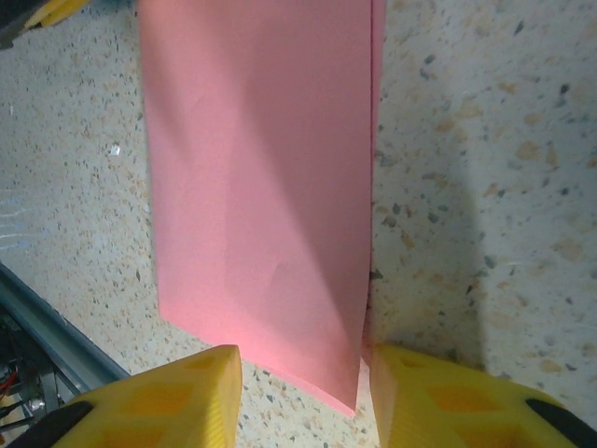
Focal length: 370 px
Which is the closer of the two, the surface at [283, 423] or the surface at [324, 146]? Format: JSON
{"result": "surface at [324, 146]"}
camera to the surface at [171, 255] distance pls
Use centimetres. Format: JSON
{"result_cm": 15.0}
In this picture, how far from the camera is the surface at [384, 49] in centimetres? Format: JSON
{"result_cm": 8.0}
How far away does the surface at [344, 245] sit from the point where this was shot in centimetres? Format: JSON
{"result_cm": 9.5}
